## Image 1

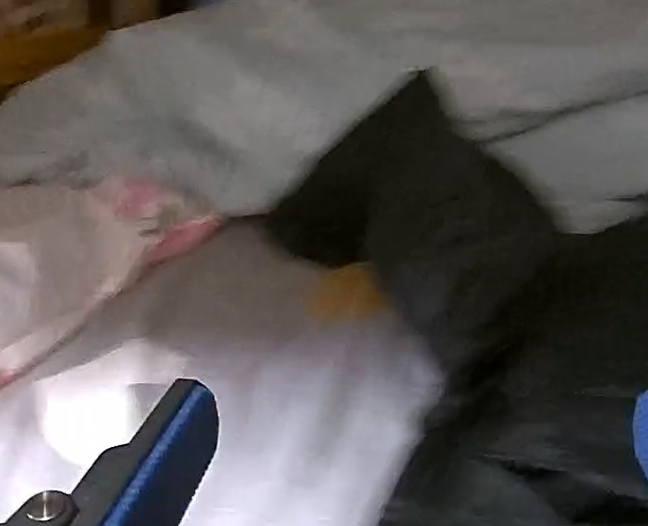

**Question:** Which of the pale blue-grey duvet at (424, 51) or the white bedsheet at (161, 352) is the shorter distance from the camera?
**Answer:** It looks like the white bedsheet is nearer.

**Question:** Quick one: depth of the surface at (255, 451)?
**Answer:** That's 12.8 inches.

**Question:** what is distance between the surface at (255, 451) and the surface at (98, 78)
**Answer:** About 23.2 inches apart.

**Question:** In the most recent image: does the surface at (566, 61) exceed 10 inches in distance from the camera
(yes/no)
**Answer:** Yes.

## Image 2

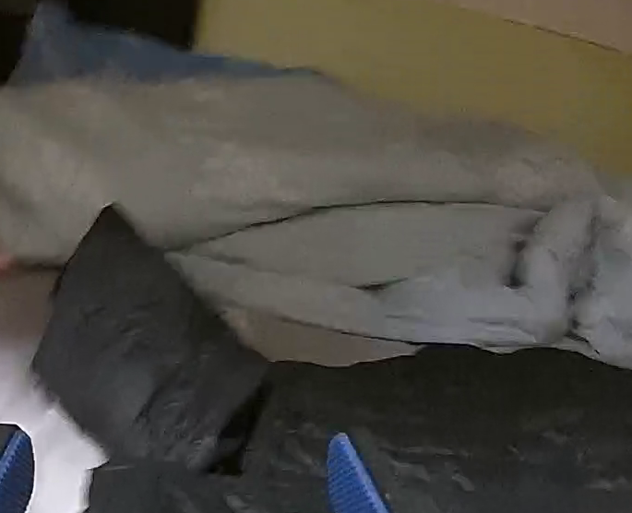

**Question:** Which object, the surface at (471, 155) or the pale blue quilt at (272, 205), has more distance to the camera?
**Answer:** I think the surface at (471, 155).

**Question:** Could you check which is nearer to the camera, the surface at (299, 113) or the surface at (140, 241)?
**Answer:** The surface at (140, 241) is in front.

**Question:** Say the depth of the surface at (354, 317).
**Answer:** 26.4 inches or so.

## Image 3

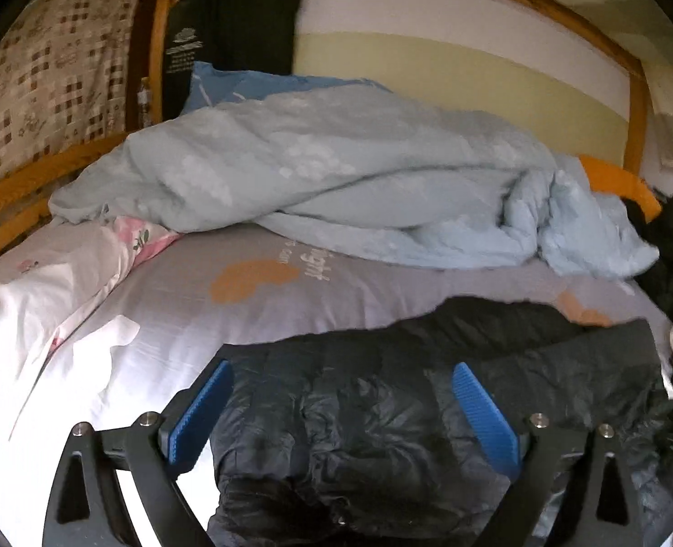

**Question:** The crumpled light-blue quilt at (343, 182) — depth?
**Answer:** Estimated at 18.7 inches.

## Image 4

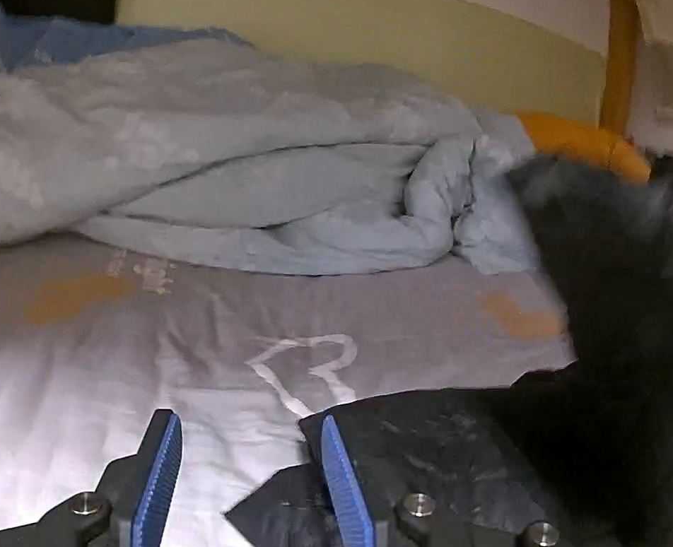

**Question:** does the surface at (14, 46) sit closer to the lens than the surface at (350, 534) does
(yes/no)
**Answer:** No.

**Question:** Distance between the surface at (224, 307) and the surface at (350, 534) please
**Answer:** About 16.9 inches.

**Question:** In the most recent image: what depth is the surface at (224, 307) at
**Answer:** Estimated at 19.2 inches.

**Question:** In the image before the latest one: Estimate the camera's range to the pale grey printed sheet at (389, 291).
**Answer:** 16.1 inches, roughly.

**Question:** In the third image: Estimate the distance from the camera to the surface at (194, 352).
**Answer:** It's about 10.9 inches away.

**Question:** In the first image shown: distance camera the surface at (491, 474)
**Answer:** 10.3 inches or so.

